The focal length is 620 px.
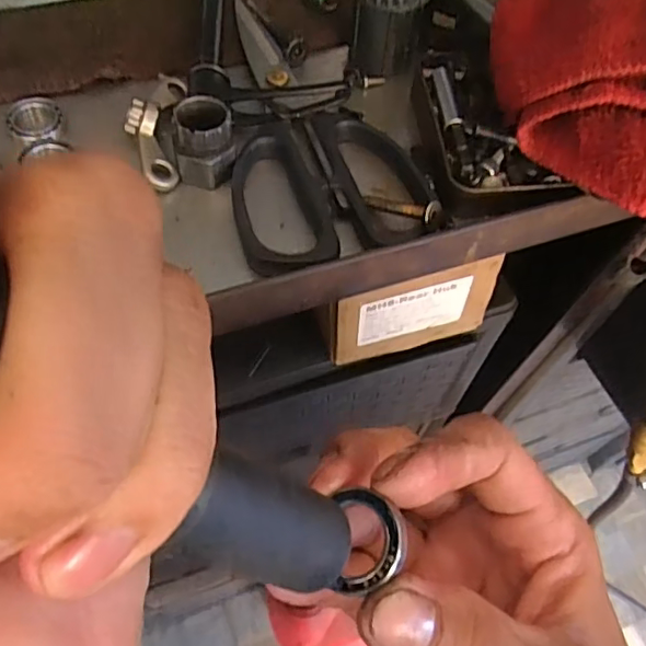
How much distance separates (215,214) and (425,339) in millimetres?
146

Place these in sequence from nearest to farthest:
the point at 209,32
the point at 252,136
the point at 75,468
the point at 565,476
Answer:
the point at 75,468 → the point at 252,136 → the point at 209,32 → the point at 565,476

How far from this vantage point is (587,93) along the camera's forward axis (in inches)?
8.81

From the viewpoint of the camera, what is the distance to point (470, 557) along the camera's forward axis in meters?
0.205

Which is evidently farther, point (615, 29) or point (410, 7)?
point (410, 7)

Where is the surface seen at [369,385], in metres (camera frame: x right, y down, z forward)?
(0.030, 0.040, 0.399)

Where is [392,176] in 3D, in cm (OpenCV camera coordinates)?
(3.1, -6.5, 27.8)

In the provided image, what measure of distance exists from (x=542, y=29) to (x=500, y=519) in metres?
0.185

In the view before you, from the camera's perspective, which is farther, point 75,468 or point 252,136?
point 252,136

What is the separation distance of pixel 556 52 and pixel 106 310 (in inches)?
8.76

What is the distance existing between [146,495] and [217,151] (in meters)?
0.200

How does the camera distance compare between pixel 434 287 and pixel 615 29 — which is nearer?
pixel 615 29

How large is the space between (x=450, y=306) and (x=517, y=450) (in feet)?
0.476

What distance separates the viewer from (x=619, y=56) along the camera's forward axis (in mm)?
218

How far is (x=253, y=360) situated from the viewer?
0.345 m

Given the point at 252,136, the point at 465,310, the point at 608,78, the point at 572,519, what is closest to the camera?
the point at 572,519

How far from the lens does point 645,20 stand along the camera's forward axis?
0.782 feet

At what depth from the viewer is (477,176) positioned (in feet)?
0.853

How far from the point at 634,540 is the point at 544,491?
1.058m

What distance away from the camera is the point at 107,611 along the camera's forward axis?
95 millimetres

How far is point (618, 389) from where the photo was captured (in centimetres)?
49.0

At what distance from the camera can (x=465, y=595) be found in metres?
0.152

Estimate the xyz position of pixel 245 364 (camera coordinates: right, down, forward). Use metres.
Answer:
(-0.043, 0.023, 0.344)
